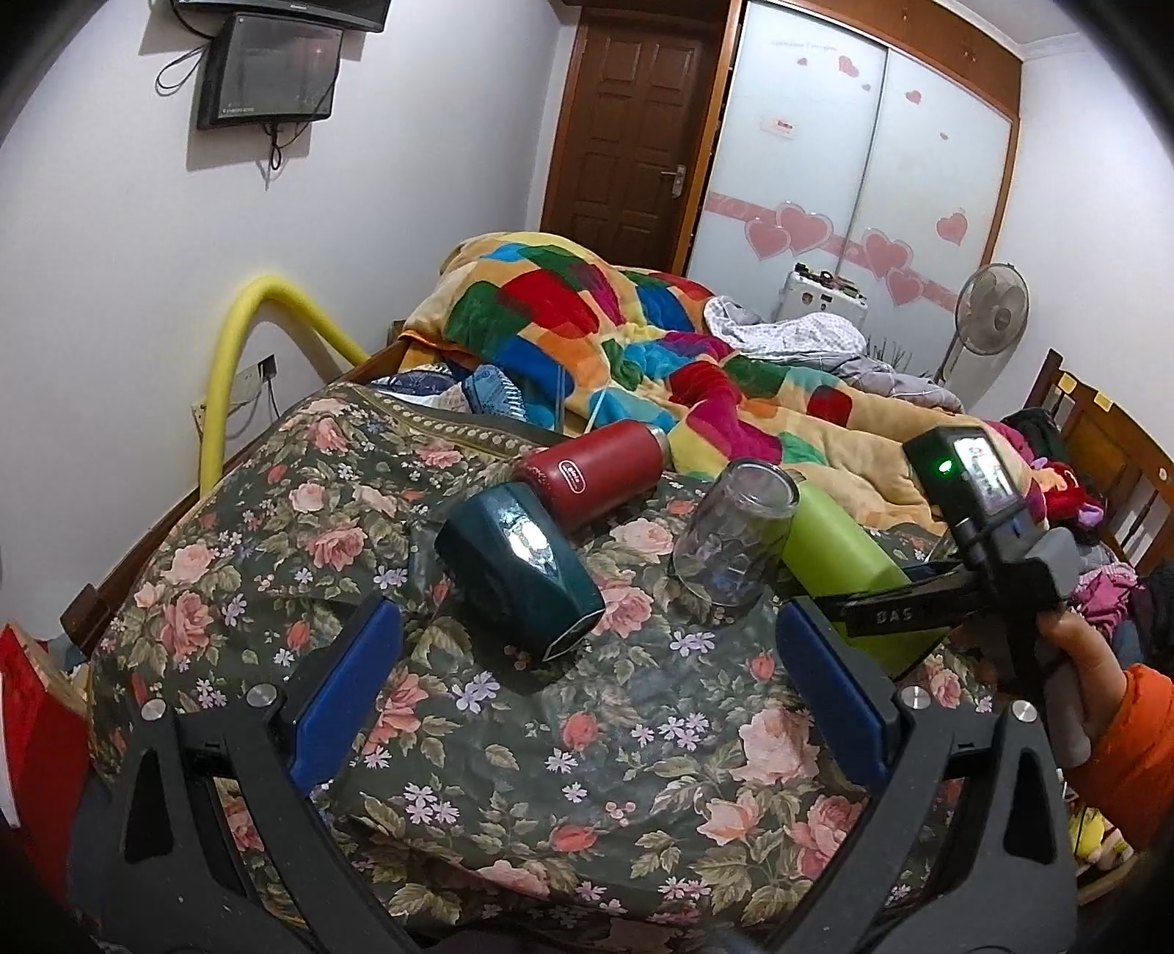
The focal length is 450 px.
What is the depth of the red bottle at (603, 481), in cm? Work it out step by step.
Real size ≈ 5.7 cm
Endpoints: (580, 437), (617, 506)
Apparent size = √((617 − 580)² + (506 − 437)²) = 78 px
Depth = focal length × real size / apparent size = 450 × 5.7 / 78 = 32.9 cm
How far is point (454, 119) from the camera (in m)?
1.422
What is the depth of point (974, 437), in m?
0.177
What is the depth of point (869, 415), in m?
0.712
